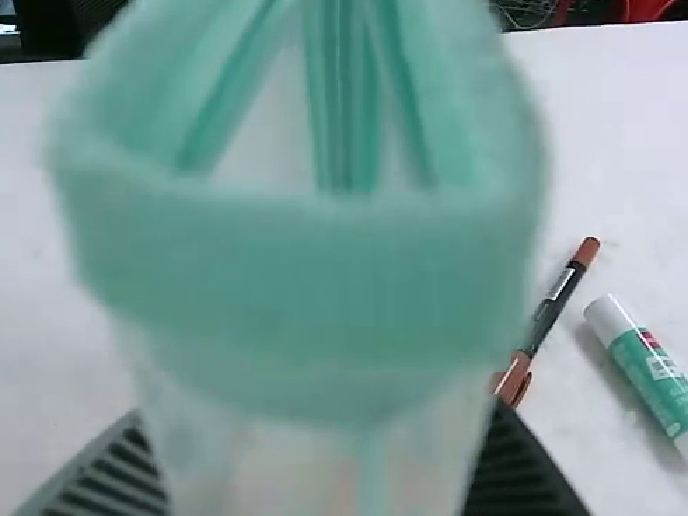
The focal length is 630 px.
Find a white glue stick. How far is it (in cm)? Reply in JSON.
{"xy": [655, 379], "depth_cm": 26.4}
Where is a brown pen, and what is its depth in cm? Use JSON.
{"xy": [547, 313], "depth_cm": 29.7}
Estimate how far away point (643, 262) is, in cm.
33.2
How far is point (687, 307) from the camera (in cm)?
31.2
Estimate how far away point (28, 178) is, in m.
0.362
